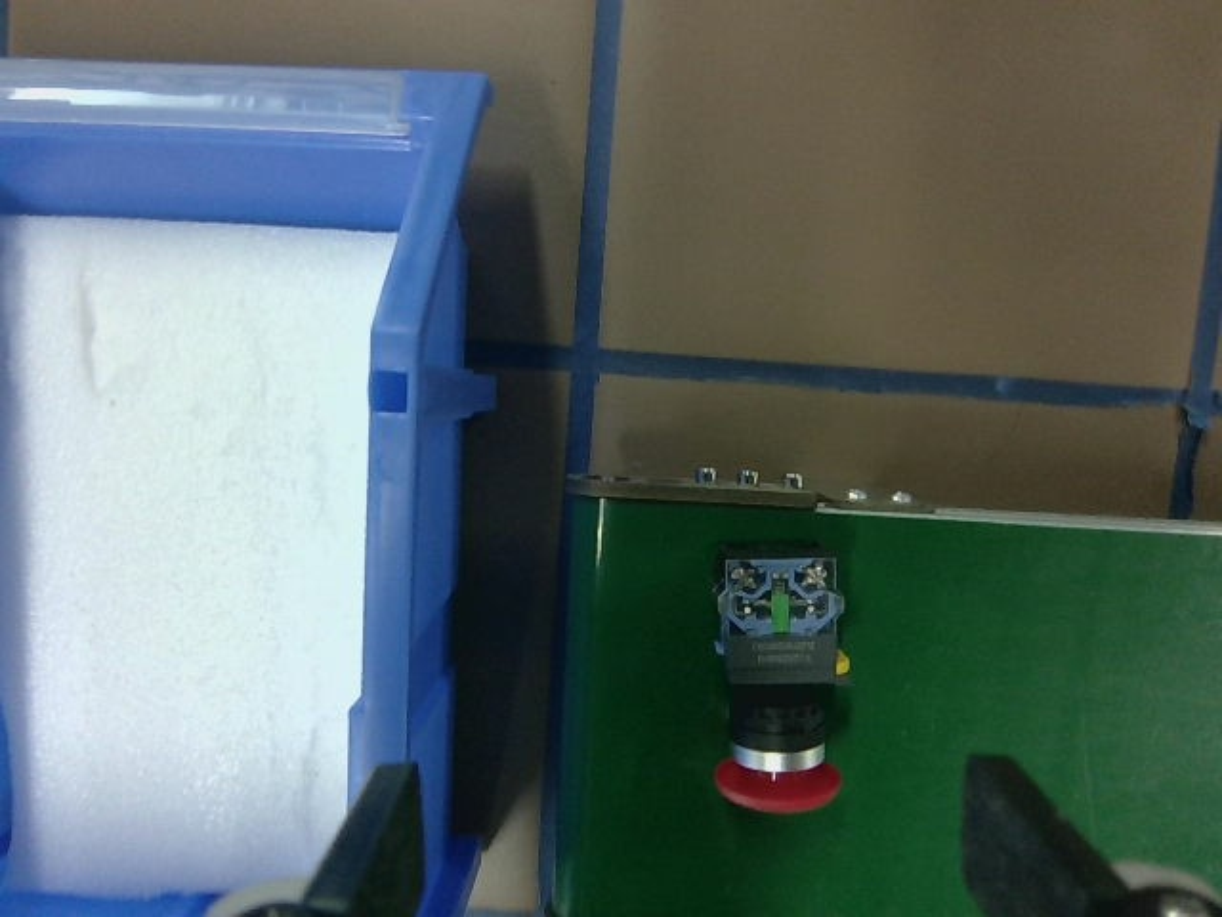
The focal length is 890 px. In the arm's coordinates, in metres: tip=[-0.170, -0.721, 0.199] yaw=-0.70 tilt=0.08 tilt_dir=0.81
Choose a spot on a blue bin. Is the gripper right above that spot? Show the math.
Blue bin: pixel (346, 148)
Going straight down, the gripper lands at: (656, 627)
Gap right in the image ≈ -0.096 m
Gap up in the image ≈ 0.157 m
Image right, in the arm's axes = (cos(yaw), sin(yaw)) = (cos(-0.70), sin(-0.70)) = (0.765, -0.644)
Image up, in the arm's axes = (-sin(yaw), cos(yaw)) = (0.644, 0.765)
Move = gap right * image right + gap up * image up = -0.096 * (0.765, -0.644) + 0.157 * (0.644, 0.765) = (0.028, 0.182) m
Target = tip + move = (-0.170, -0.721) + (0.028, 0.182) = (-0.142, -0.539) m
Length of the move = sqrt(0.028^2 + 0.182^2) = 0.184 m
Lined up (within 0.02 m)? 0.184 >= 0.02, so no
